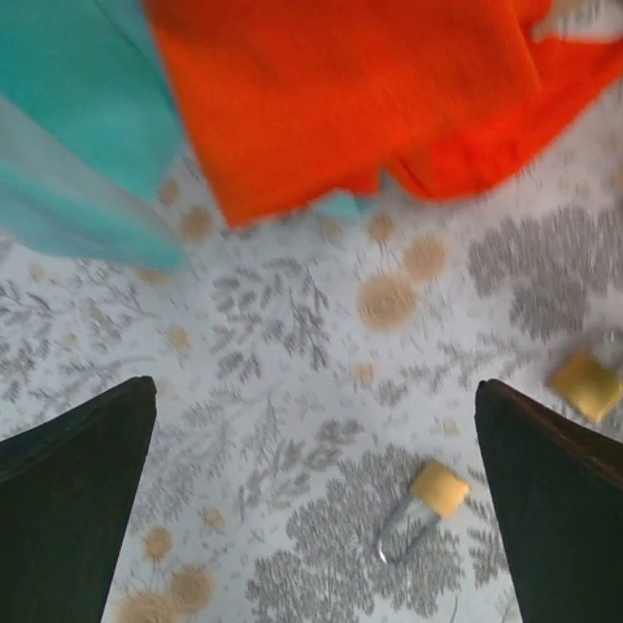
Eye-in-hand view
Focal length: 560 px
Horizontal alignment with the brass padlock @ (589,382) requires moving which way, left or right? -> right
Ignoring left-right and up-down, how far ahead of the fingers along the gripper's axis is the brass padlock @ (589,382)? Answer in centimetres. -> 10.9
